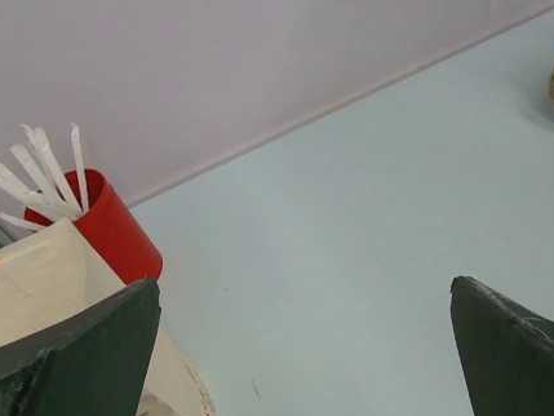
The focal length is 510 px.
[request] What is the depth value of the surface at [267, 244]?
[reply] 67 cm
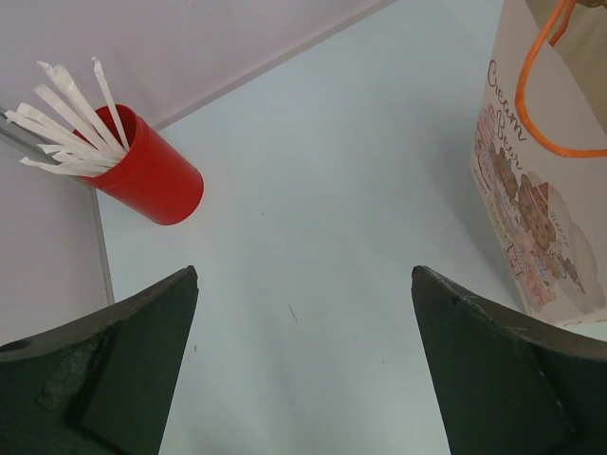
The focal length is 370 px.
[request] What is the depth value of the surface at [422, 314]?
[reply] 14 cm
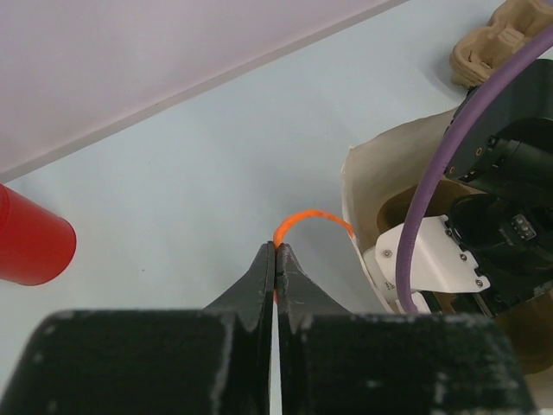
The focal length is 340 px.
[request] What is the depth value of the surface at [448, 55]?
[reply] 62 cm
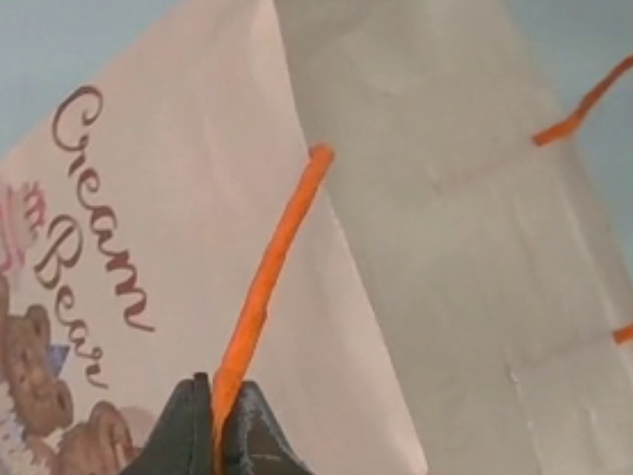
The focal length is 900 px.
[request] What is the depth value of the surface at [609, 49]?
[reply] 44 cm
